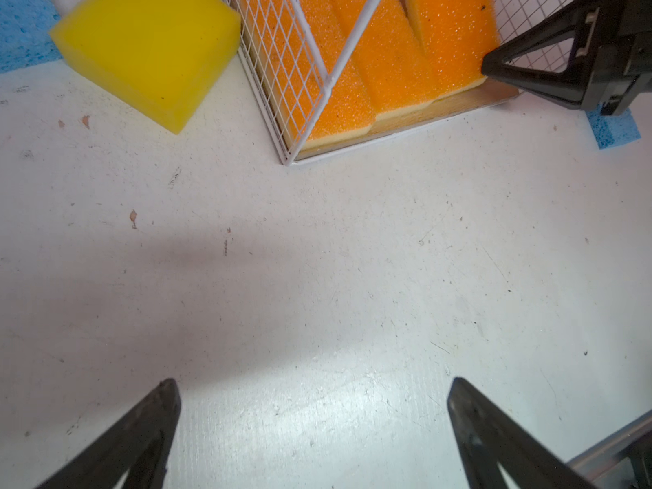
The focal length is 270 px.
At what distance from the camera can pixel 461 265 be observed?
10.13 inches

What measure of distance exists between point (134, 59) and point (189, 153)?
5.6 cm

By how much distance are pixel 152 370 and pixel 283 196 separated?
13.2 cm

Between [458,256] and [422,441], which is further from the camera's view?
[458,256]

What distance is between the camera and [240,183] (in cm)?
19.1

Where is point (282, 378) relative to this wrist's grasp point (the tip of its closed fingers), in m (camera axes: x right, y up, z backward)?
(-0.024, -0.033, -0.086)

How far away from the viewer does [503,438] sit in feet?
0.233

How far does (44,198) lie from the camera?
0.147 metres

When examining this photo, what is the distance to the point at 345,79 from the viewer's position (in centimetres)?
20.1

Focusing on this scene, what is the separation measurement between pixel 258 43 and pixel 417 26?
0.144m

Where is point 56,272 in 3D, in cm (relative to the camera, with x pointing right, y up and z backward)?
(-14.9, -1.4, -14.4)

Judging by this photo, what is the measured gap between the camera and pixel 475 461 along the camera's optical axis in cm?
8.4

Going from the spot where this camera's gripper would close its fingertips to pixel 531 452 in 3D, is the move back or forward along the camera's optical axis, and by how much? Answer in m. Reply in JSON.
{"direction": "back", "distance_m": 0.029}

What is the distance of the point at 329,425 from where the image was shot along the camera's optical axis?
18.7 cm

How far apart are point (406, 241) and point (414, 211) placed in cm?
2.9

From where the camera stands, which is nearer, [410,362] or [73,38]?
[73,38]

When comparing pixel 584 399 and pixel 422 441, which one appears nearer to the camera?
pixel 422 441

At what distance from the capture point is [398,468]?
0.661 ft

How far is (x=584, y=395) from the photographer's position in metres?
0.291

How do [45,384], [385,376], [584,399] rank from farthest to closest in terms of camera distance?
[584,399] → [385,376] → [45,384]

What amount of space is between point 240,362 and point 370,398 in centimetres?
9.8

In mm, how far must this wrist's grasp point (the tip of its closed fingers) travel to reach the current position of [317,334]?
100

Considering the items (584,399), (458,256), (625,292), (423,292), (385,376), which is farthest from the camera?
(625,292)

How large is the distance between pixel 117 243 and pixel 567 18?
0.344 meters

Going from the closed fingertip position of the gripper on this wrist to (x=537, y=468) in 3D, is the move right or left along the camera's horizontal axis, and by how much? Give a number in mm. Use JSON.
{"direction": "right", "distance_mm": 51}

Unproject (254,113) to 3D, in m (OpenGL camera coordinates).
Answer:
(-0.055, 0.094, -0.205)

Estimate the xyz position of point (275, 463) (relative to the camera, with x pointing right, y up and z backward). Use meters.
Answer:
(-0.032, -0.128, -0.171)
